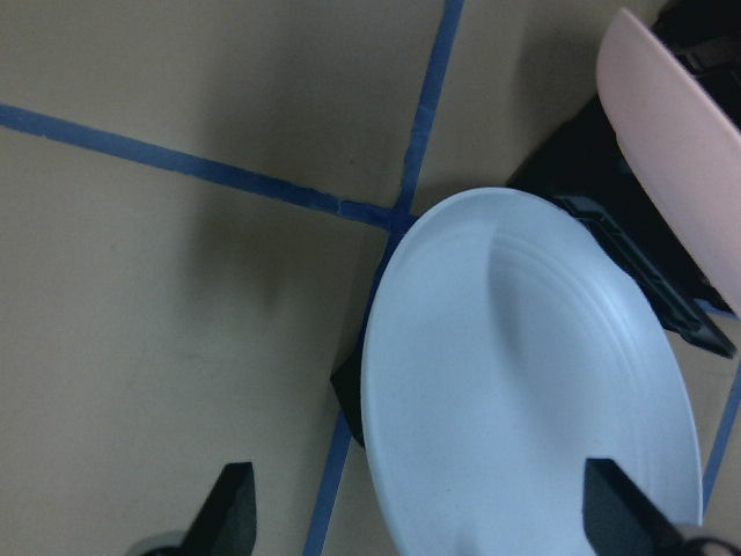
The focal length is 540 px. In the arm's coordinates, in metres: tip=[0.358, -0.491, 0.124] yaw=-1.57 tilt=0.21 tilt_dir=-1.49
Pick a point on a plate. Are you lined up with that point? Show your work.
Plate: pixel (518, 358)
Spot straight below the gripper: (377, 412)
Error right in the picture ≈ 0.078 m
Error up in the picture ≈ 0.008 m
Picture right, in the arm's axes = (cos(yaw), sin(yaw)) = (cos(-1.57), sin(-1.57)) = (0.001, -1.000)
Picture up, in the arm's axes = (-sin(yaw), cos(yaw)) = (1.000, 0.001)
Move = error right · picture right + error up · picture up = 0.078 · (0.001, -1.000) + 0.008 · (1.000, 0.001) = (0.008, -0.078) m
Target = tip + move = (0.358, -0.491) + (0.008, -0.078) = (0.366, -0.569) m
Distance to move = √(0.008² + (-0.078)²) = 0.078 m
Lined up (within 0.02 m)? 0.078 ≥ 0.02, so no
